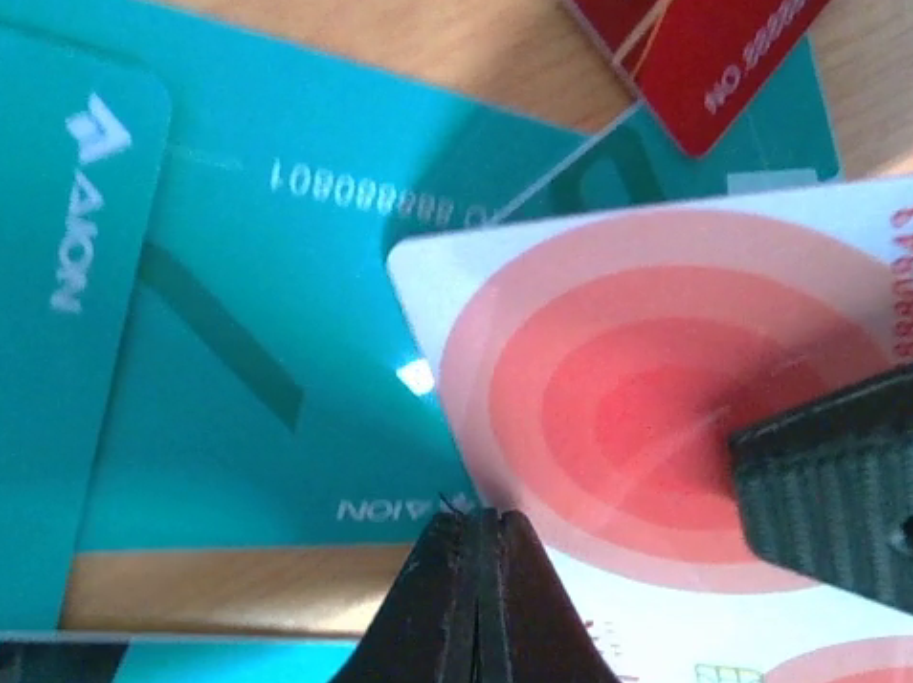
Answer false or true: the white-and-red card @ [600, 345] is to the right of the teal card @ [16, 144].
true

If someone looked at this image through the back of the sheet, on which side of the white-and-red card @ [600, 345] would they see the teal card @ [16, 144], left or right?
right

